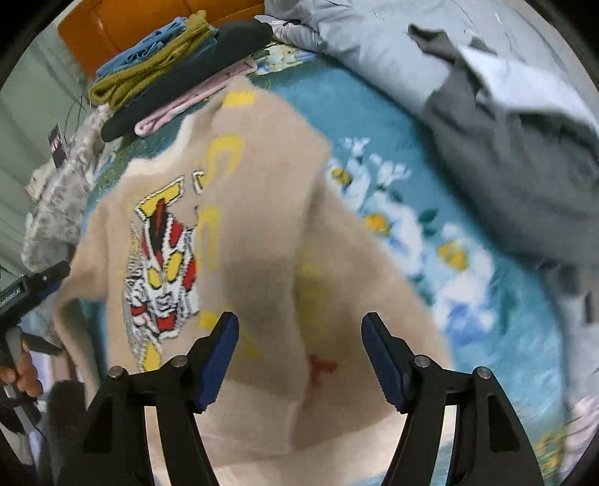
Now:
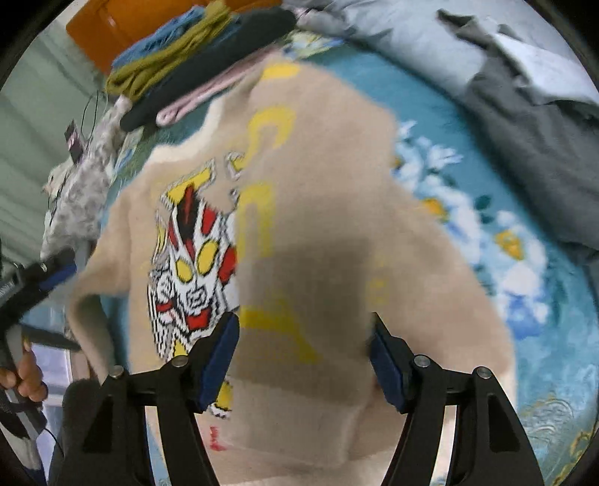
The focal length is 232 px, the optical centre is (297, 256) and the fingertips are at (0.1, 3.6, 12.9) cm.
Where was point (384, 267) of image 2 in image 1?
[320, 279]
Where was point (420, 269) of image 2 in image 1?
[356, 280]
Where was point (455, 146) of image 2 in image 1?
[405, 162]
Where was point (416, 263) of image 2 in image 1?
[353, 274]
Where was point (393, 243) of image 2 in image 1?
[333, 258]
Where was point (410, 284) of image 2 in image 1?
[345, 294]
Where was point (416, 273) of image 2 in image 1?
[352, 284]
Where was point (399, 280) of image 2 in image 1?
[335, 290]
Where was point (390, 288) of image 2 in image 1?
[325, 298]
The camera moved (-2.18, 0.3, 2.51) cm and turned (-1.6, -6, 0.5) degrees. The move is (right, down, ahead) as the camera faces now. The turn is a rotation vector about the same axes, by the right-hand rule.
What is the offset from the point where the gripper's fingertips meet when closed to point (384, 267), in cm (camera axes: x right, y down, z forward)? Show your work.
Same point in image 1: (320, 279)
Lens distortion: too large to triangulate
Estimated depth ≈ 13.8 cm
Right of the camera ≈ 5.4 cm
Down from the camera ≈ 0.7 cm
From the fingertips = (right, down, depth) − fingertips = (5.4, 0.7, 13.8) − (0.1, 3.6, 12.9) = (5.3, -2.9, 0.9) cm
Between the fingers? no
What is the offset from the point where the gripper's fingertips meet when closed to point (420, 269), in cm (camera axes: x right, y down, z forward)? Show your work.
Same point in image 1: (356, 280)
Lens distortion: too large to triangulate
Estimated depth ≈ 13.7 cm
Right of the camera ≈ 8.1 cm
Down from the camera ≈ 0.8 cm
From the fingertips = (right, down, depth) − fingertips = (8.1, 0.8, 13.7) − (0.1, 3.6, 12.9) = (8.0, -2.8, 0.8) cm
Between the fingers? no
